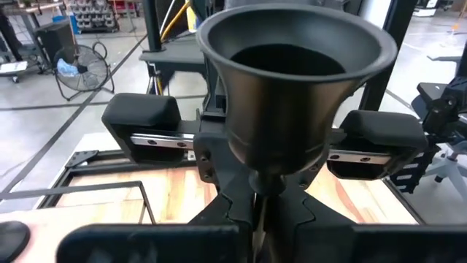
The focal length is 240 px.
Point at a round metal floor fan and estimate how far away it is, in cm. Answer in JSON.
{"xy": [82, 70], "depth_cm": 290.9}
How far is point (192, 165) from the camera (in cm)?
59.3
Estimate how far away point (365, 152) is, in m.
0.15
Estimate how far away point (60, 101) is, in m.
2.74
